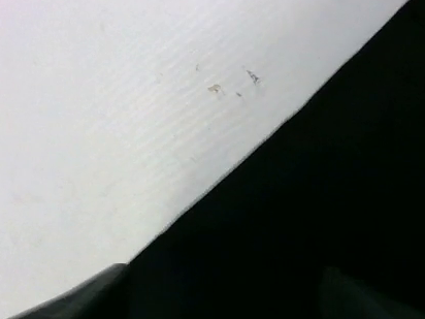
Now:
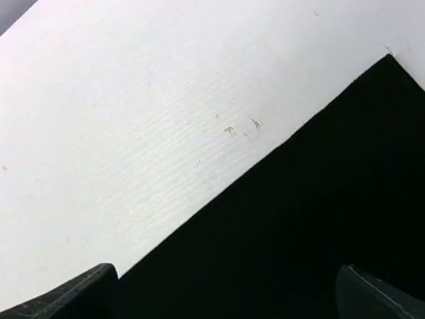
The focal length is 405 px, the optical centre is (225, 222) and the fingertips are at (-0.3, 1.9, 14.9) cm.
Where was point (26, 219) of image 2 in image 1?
out of view
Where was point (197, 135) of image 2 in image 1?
[171, 98]
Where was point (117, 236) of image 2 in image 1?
[74, 243]
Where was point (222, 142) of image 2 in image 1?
[206, 108]
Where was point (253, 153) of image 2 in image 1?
[249, 122]
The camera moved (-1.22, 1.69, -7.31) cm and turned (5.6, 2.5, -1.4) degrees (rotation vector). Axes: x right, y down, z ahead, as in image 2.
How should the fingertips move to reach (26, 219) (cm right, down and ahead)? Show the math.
Match in image 1: out of view, so can't triangulate
Depth by eye ≈ 29.4 cm
Right of the camera ≈ -14.6 cm
Down from the camera ≈ -0.2 cm
From the fingertips = (right, down, depth) − fingertips = (-14.6, -0.2, 29.4) − (-0.3, 1.9, 14.9) = (-14.3, -2.1, 14.5) cm
Would the fingertips close on that exact spot? no
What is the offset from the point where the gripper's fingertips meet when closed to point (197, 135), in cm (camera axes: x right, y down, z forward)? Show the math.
Match in image 1: (171, 98)
Lens distortion: small
Corrected for the turn = (171, 98) rotated by (-5.6, -2.5, 1.4) degrees = (157, 138)
Shift in x = 157 − 197 = -40 px
Pixels from centre = 157 − 225 = -68 px
Depth = (focal length × move right − pixels from centre × move ahead) / shift = (405 × (-1.22) − (-68) × (-7.31)) / (-40) = (-494.1 − 497.08) / (-40) = -991.18 / (-40) = 24.8 cm
Right of the camera = (x − centre x) × depth / focal length = (197 − 225) × 24.8 / 405 = -1.7 cm
Down from the camera = (y − centre y) × depth / focal length = (135 − 222) × 24.8 / 405 = -5.3 cm
From the fingertips = (right, down, depth) − fingertips = (-1.7, -5.3, 24.8) − (-0.3, 1.9, 14.9) = (-1.4, -7.2, 9.9) cm
Would the fingertips close on that exact spot? no
